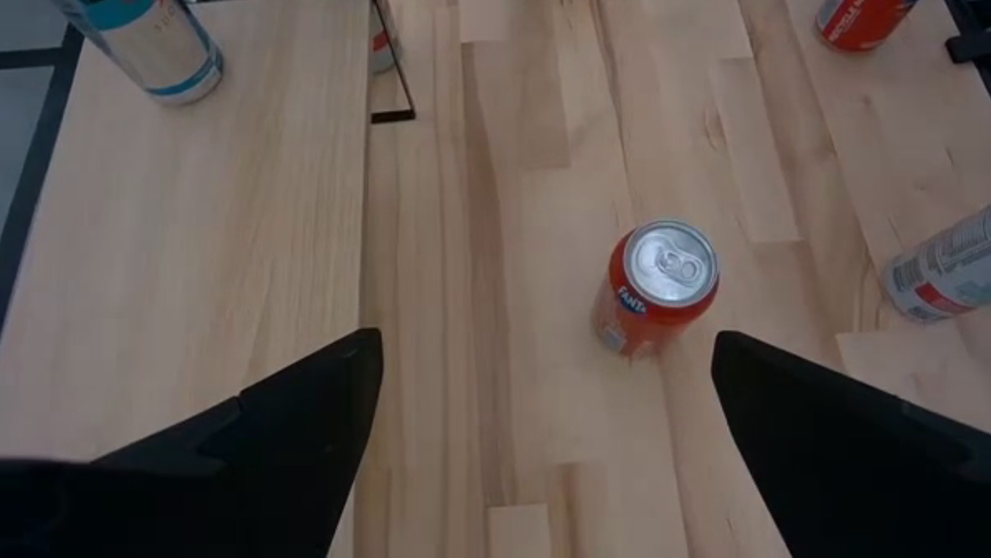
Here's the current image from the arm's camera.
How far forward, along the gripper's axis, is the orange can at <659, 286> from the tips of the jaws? ~7.5 in.
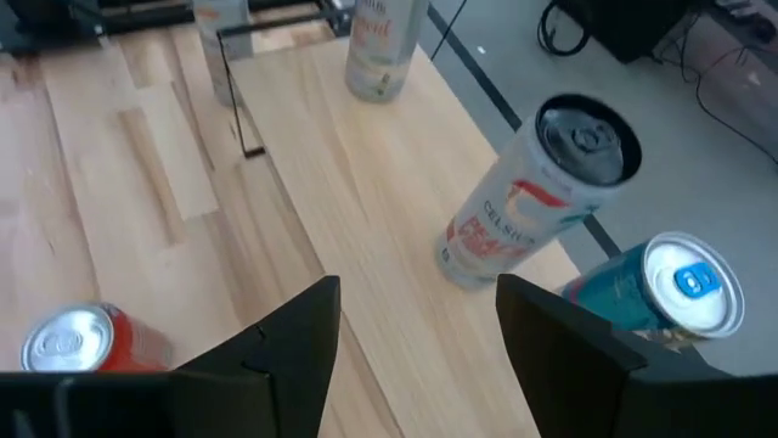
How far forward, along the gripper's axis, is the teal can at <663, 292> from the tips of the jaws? ~2.6 in.
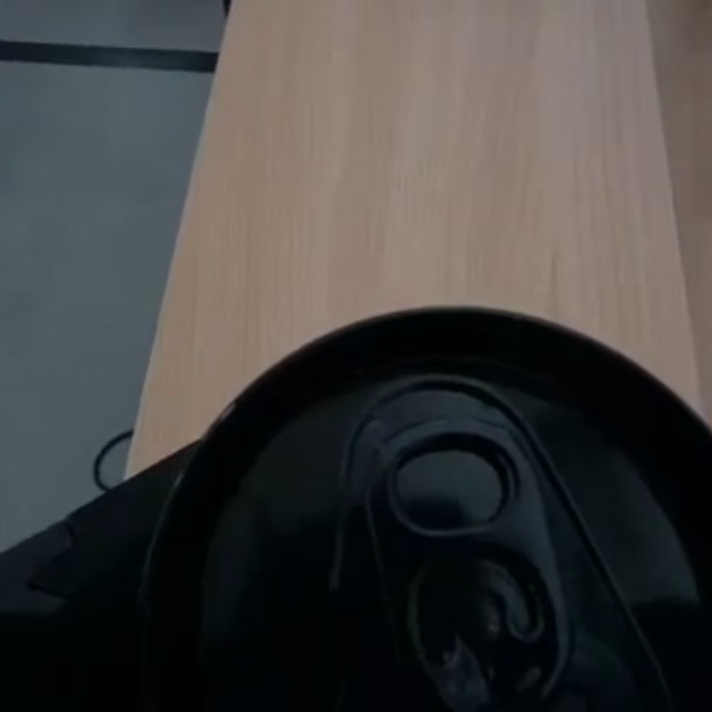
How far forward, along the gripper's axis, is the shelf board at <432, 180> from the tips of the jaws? ~6.9 in.
